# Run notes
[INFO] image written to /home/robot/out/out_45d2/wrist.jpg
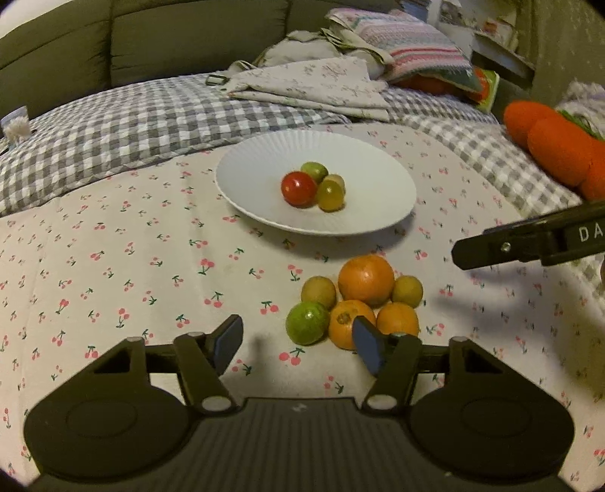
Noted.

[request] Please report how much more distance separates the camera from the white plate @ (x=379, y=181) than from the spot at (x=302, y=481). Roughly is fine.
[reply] 28 centimetres
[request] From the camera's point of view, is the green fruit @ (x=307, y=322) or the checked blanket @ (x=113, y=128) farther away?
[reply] The checked blanket
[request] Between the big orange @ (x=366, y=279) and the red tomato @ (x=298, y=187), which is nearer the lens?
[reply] The big orange
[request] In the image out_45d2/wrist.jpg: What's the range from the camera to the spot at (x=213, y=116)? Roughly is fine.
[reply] 39 centimetres
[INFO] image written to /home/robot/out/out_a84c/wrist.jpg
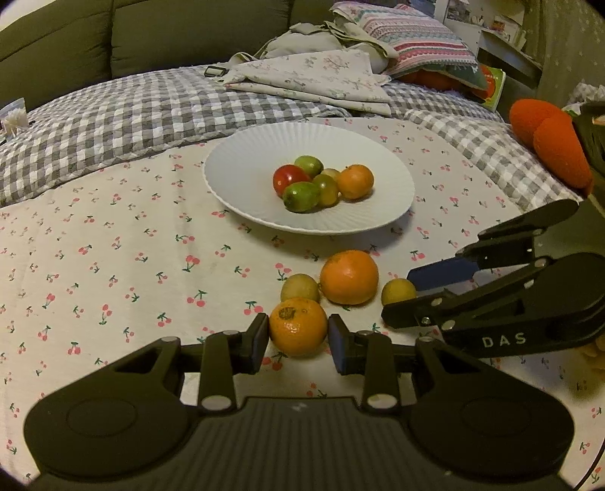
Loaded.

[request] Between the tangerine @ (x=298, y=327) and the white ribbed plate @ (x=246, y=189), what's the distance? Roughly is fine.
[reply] 16 centimetres
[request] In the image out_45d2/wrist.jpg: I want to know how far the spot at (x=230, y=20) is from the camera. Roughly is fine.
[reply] 63 centimetres
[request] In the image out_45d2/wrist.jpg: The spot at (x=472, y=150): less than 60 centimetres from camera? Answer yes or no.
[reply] Yes
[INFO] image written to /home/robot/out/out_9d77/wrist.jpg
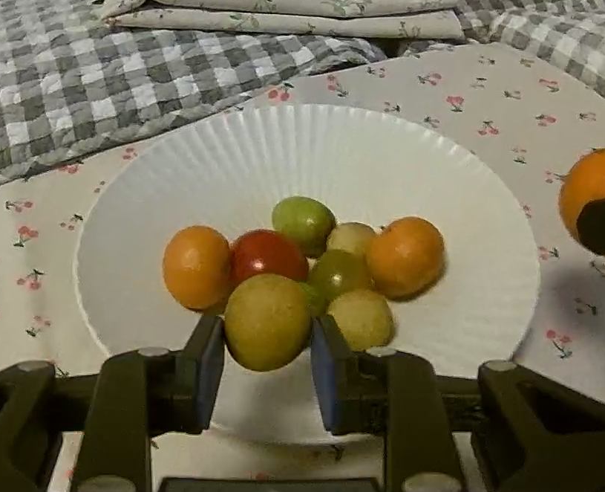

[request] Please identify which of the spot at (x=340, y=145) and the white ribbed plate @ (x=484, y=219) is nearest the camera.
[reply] The white ribbed plate @ (x=484, y=219)
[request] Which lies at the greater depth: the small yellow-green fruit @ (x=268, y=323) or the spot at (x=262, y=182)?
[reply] The spot at (x=262, y=182)
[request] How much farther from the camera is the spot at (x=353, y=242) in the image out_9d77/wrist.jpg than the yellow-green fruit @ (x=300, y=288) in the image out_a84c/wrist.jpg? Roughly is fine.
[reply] 7 centimetres
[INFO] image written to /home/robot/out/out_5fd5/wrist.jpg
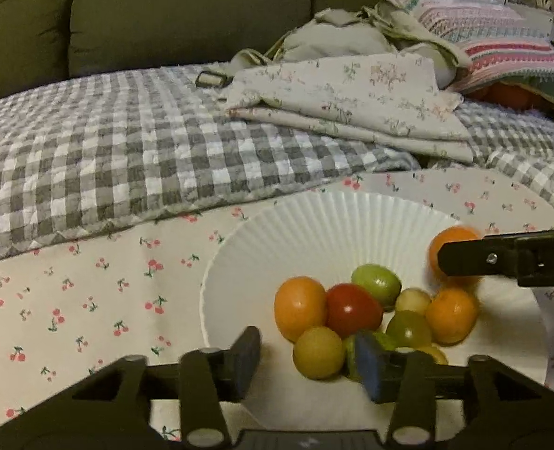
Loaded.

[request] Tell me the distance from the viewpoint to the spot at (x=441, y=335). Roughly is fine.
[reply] 18 centimetres
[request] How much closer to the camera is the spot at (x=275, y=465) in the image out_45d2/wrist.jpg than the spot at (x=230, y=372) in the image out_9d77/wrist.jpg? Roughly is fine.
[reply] 18 centimetres
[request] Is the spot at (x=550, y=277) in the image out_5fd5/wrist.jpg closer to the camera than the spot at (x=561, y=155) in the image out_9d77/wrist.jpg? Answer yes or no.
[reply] Yes
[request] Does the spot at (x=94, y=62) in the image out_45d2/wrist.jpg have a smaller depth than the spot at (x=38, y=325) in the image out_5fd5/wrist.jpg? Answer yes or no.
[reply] No
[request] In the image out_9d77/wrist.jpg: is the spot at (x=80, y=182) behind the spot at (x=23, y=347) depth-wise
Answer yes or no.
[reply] Yes
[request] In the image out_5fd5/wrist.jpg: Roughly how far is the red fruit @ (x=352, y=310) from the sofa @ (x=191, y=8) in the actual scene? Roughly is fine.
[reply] 74 centimetres
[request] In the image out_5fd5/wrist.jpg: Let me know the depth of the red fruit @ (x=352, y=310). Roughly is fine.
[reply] 19 centimetres
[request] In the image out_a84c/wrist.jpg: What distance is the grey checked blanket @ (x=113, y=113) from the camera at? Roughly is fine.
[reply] 33 centimetres
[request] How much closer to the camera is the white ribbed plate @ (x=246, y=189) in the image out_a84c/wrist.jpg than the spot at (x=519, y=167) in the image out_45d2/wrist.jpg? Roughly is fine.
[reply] 6 centimetres
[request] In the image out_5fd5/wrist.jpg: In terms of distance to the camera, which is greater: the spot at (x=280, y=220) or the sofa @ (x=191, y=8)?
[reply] The sofa @ (x=191, y=8)
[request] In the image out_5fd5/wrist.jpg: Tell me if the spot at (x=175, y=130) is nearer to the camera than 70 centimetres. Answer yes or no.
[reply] Yes
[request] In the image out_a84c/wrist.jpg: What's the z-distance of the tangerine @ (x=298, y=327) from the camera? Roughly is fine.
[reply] 15 centimetres
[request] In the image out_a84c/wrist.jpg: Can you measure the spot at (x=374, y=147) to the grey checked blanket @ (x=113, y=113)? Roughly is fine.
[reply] 39 centimetres
